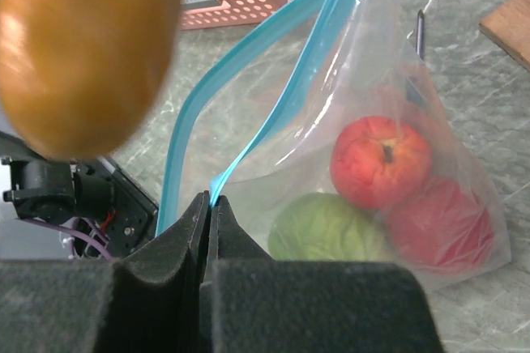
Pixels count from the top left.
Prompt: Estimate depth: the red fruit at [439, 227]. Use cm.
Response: 25.1cm.

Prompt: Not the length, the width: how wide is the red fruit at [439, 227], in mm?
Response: I'd say 68mm.

